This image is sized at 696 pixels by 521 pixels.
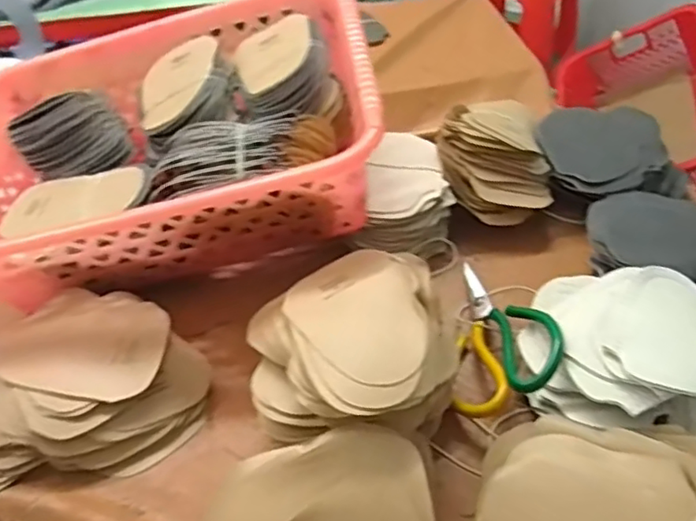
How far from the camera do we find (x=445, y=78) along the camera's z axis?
0.924 m

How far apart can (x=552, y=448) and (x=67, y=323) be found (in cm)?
42.1

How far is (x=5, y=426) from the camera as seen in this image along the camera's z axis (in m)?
0.510

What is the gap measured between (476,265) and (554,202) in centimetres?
10.6

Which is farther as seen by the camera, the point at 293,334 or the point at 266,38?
the point at 266,38

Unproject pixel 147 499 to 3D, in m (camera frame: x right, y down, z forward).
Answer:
(-0.152, 0.184, 0.495)

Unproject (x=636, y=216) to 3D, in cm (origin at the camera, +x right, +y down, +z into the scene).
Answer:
(28.7, -4.4, 59.4)

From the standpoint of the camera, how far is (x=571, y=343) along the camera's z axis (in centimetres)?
48.0

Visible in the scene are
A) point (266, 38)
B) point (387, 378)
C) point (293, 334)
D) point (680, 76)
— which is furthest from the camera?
point (680, 76)

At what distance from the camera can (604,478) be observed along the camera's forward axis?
403 mm

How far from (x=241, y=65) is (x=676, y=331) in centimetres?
51.0

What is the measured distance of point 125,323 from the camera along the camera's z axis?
0.556m

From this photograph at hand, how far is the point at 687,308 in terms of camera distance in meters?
0.476

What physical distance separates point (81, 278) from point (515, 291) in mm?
400

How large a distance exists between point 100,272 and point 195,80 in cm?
22.0

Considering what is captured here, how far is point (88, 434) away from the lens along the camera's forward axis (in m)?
0.509

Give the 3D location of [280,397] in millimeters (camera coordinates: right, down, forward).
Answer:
(-52, 108, 499)

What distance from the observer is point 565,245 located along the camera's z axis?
62.7 cm

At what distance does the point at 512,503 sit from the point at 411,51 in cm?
75.2

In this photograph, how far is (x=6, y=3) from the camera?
1.052 meters

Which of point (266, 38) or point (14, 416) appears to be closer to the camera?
point (14, 416)

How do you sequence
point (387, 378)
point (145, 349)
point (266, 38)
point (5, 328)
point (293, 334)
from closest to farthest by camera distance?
point (387, 378) < point (293, 334) < point (145, 349) < point (5, 328) < point (266, 38)

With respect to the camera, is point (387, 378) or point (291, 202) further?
point (291, 202)
